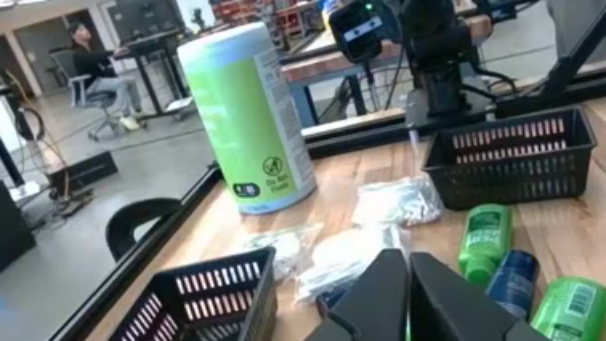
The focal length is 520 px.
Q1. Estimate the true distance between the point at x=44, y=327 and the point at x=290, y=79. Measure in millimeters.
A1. about 1775 millimeters

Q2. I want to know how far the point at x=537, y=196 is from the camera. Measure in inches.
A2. about 18.4 inches

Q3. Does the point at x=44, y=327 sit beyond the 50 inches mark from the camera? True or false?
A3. true

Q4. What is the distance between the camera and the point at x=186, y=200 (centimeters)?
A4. about 73.7 centimeters

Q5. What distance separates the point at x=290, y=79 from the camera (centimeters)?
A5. about 187.3 centimeters

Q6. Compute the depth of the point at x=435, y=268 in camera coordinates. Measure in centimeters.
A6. about 9.1 centimeters

